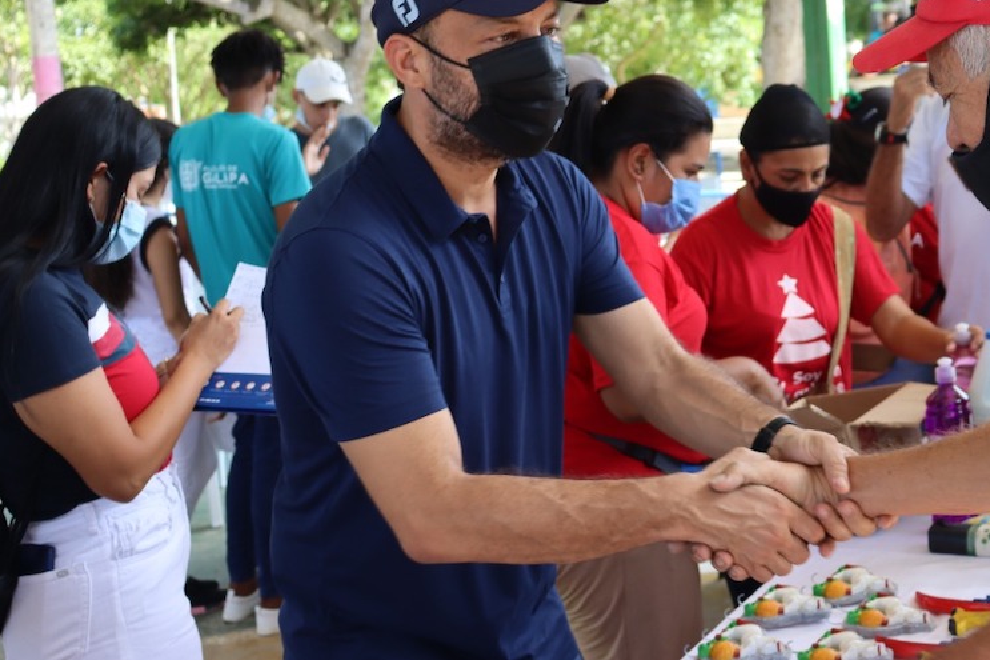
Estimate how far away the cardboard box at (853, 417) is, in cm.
345.1
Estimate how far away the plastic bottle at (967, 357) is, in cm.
394.3
